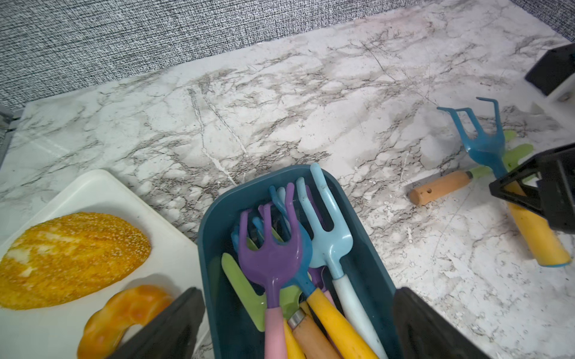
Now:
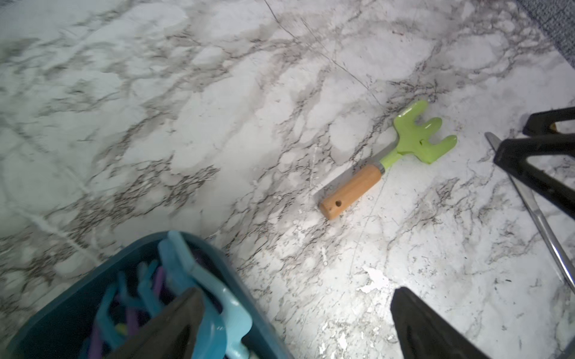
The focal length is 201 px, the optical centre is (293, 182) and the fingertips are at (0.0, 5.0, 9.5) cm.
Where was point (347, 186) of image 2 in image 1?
[436, 181]
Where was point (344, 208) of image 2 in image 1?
[432, 199]
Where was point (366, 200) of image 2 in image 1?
[452, 201]
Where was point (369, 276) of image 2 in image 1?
[452, 264]
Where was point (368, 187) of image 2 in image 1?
[457, 187]
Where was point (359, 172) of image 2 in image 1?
[447, 175]
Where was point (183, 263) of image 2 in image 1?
[319, 182]
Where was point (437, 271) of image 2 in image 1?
[531, 282]
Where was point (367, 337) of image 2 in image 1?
[449, 318]
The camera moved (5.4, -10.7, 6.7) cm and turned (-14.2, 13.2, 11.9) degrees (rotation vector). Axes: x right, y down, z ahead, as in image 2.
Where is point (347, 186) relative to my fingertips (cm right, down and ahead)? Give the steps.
Match in image 1: (436, 181)
Lens distortion: small
Without the rotation = (436, 181) rotated by (14.2, -13.2, -11.9) degrees = (372, 110)
Parallax in y = 110 − 186 = -76 px
Pixels from centre = 110 − 182 = -72 px
Depth = (focal length × move down − pixels from centre × move ahead) ÷ parallax = (201 × (-10.7) − (-72) × 6.7) ÷ (-76) = (-2150.7 − (-482.4)) ÷ (-76) = -1668.3 ÷ (-76) = 22.0 cm
Right of the camera ≈ 5.8 cm
Down from the camera ≈ 0.3 cm
From the fingertips = (right, down, depth) − fingertips = (5.8, 0.3, 22.0) − (0.0, 5.0, 9.5) = (5.8, -4.7, 12.5) cm
Between the fingers? no
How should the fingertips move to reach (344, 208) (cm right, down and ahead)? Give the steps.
Match in image 1: (432, 199)
Lens distortion: small
Without the rotation = (432, 199) rotated by (14.2, -13.2, -11.9) degrees = (370, 128)
Parallax in y = 128 − 208 = -80 px
Pixels from centre = 128 − 182 = -54 px
Depth = (focal length × move down − pixels from centre × move ahead) ÷ parallax = (201 × (-10.7) − (-54) × 6.7) ÷ (-80) = (-2150.7 − (-361.8)) ÷ (-80) = -1788.9 ÷ (-80) = 22.4 cm
Right of the camera ≈ 5.6 cm
Down from the camera ≈ 2.6 cm
From the fingertips = (right, down, depth) − fingertips = (5.6, 2.6, 22.4) − (0.0, 5.0, 9.5) = (5.6, -2.4, 12.9) cm
Between the fingers? no
